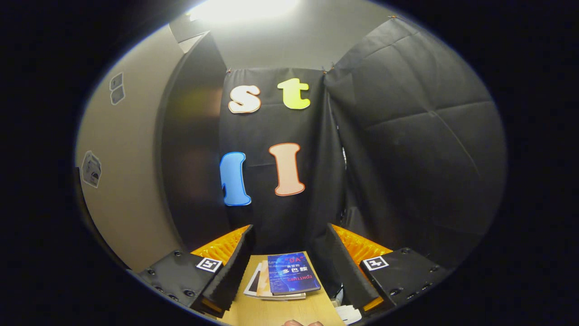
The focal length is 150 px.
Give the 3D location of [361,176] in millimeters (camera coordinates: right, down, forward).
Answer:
(329, 54, 616)

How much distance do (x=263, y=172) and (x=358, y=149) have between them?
48.2 centimetres

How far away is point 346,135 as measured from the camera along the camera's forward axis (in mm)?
693

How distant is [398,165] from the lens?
404 mm

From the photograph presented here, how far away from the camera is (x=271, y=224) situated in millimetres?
735

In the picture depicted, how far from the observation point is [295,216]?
2.520 ft

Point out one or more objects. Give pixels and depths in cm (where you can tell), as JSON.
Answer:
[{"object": "dark cabinet side panel", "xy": [190, 149], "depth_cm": 28.6}, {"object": "wooden table", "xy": [280, 312]}]

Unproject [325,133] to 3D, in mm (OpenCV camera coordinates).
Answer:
(202, -215, 804)

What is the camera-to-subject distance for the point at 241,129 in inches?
28.11

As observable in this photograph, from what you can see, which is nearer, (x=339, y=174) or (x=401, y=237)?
(x=401, y=237)

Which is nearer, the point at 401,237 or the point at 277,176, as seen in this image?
the point at 401,237

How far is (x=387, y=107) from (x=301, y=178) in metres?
0.572

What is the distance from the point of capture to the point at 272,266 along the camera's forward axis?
433 mm

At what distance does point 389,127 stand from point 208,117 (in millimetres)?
614

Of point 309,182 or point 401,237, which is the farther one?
point 309,182

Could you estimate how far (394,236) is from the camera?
410 millimetres

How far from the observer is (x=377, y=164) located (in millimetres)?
516

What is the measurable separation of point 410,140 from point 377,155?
0.180m
